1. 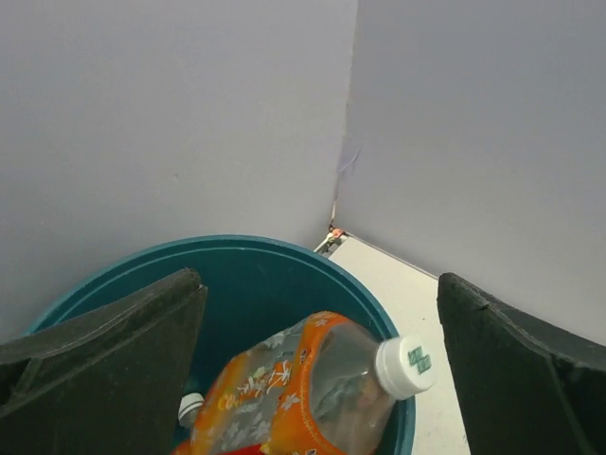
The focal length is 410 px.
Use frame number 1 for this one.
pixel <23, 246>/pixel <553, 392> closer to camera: Pixel <553, 392>.
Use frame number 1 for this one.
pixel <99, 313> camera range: 10.4 centimeters.
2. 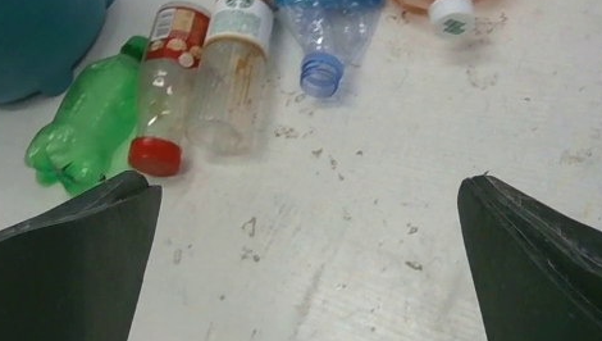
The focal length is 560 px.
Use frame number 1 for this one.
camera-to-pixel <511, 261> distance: 57.9 centimeters.
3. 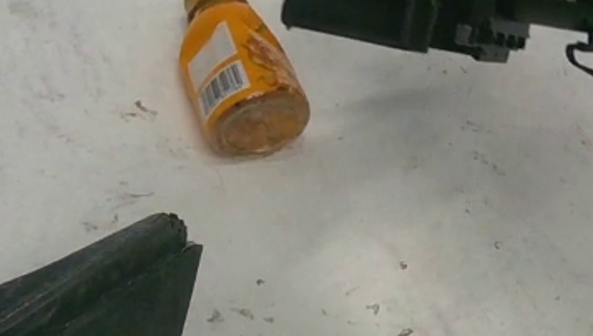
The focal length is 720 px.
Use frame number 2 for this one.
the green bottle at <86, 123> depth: 43.9 centimeters.
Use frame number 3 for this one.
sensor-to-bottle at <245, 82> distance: 41.5 centimeters.
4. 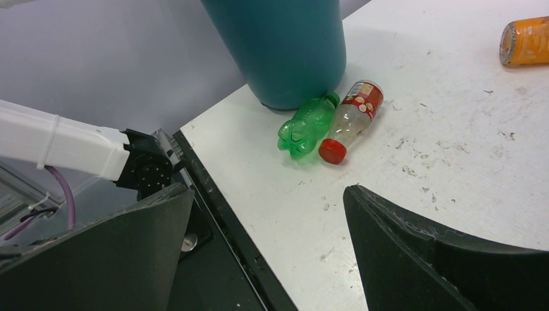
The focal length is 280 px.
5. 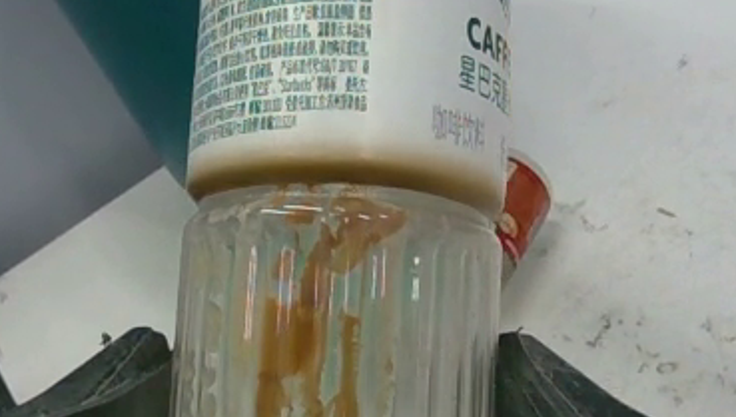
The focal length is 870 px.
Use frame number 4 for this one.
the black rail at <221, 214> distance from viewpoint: 45.2 centimeters.
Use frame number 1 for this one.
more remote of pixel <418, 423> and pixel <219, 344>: Pixel <418, 423>.
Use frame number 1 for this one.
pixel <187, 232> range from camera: 43.4 centimeters.
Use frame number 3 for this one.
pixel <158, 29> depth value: 49.1 centimeters.
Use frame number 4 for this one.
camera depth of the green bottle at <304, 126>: 43.2 centimeters.
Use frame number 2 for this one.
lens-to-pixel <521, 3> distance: 41.1 centimeters.
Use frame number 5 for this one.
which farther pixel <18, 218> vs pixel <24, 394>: Pixel <18, 218>.
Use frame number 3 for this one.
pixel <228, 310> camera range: 40.6 centimeters.
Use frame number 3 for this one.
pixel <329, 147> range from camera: 48.5 centimeters.
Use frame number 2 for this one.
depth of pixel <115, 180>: 13.3 centimeters.
